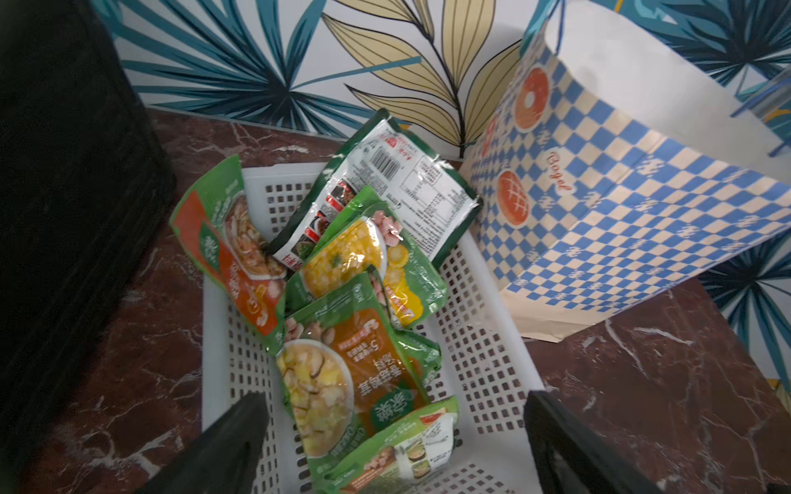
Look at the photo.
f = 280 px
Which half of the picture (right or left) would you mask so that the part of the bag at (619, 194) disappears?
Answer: right
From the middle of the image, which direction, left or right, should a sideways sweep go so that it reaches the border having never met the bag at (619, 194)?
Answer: left
